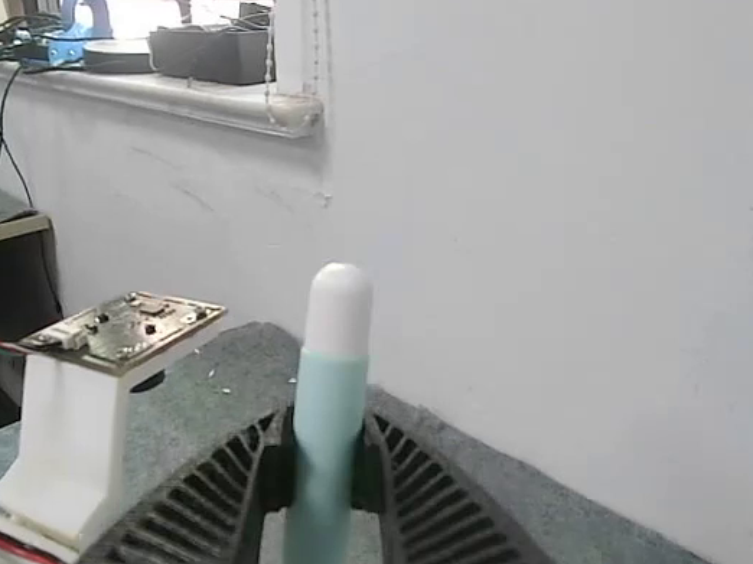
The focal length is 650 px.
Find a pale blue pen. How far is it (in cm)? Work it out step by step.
Location: (332, 351)
Edges: (298, 449), (352, 455)
Apparent size = sqrt((352 - 298)^2 + (455 - 449)^2) = 54 px
Real size: about 1.0 cm
Depth = focal length * real size / apparent size = 650 * 1.0 / 54 = 12.0 cm
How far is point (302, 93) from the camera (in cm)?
62.4
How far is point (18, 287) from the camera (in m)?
1.337
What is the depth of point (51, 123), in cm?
104.6
